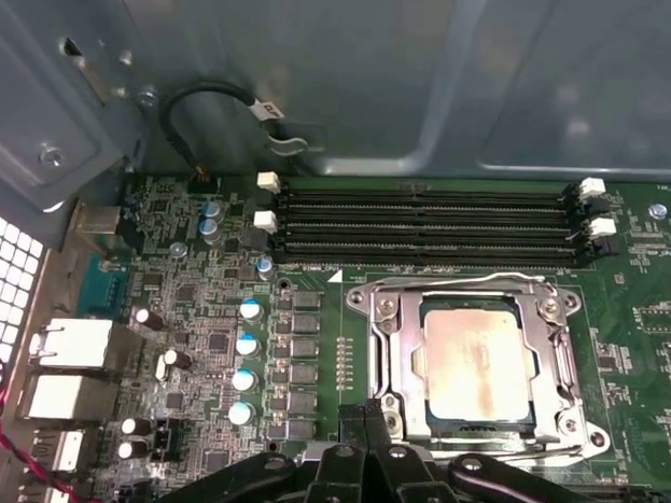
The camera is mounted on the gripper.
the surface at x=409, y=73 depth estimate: 16 centimeters
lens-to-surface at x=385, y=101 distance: 17 centimeters
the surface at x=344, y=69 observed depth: 16 centimeters
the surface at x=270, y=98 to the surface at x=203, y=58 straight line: 3 centimeters
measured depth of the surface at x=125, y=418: 17 centimeters
